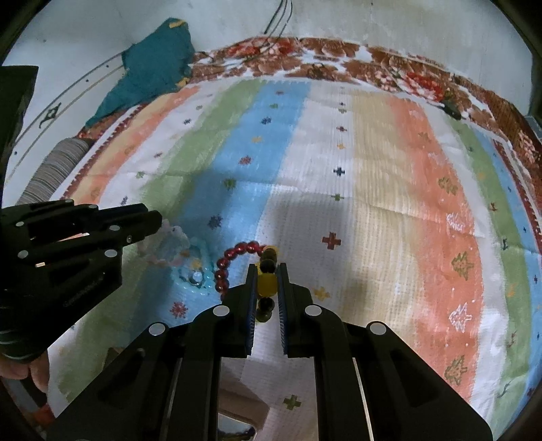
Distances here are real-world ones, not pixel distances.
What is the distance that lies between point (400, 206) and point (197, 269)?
0.261 m

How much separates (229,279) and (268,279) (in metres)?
0.108

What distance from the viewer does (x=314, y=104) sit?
1.262 feet

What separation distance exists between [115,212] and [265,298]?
0.386 ft

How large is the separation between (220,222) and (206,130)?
0.229 meters

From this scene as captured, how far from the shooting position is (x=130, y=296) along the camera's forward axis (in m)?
0.202

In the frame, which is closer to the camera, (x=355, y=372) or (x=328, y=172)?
(x=355, y=372)

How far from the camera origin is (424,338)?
5.78 inches

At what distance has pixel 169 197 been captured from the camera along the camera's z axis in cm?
28.3

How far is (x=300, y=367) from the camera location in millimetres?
155

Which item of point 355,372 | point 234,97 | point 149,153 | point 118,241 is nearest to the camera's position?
point 355,372

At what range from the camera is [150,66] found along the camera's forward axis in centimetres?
55.8

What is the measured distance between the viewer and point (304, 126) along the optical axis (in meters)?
0.342

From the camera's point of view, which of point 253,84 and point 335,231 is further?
point 253,84

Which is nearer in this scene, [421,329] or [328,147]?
[421,329]

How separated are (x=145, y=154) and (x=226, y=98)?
0.781 feet

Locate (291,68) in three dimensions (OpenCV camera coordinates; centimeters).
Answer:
(6.5, -48.0, 52.2)

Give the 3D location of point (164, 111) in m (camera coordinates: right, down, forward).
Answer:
(-0.293, -0.303, 0.463)

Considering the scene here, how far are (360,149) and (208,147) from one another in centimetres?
25.6

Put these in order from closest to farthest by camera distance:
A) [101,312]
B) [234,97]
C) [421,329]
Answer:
[421,329]
[101,312]
[234,97]

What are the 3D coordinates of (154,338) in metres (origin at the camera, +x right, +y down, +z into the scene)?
(-0.042, 0.042, 0.058)

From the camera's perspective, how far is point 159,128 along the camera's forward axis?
0.413 m

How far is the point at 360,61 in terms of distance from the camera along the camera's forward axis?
493 millimetres
